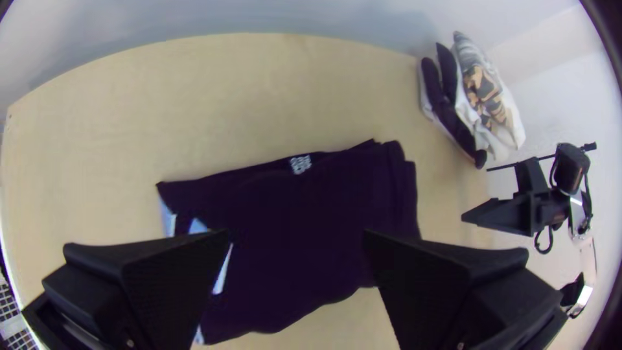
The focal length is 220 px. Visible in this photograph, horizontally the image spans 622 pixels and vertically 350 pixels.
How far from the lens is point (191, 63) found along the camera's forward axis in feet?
0.865

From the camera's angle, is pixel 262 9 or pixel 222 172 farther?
pixel 262 9

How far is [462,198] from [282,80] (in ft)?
1.668

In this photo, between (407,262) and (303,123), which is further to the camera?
(303,123)

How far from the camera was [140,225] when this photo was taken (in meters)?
0.215

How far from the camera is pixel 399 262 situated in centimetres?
7.4

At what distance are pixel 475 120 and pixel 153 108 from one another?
0.577 metres

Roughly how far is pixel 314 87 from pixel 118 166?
11.95 inches

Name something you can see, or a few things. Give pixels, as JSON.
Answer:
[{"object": "t-shirt", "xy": [305, 214]}]

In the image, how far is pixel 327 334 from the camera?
0.278 meters

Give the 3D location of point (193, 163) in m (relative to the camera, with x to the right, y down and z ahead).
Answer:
(-0.124, -0.020, 0.251)

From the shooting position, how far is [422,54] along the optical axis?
0.608 m

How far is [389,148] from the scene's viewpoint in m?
0.276

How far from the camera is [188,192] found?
8.71 inches

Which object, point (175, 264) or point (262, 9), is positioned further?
point (262, 9)

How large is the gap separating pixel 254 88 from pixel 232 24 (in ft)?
0.755

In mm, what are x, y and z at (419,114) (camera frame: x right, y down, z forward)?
(273, -142, 423)

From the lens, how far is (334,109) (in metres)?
0.336
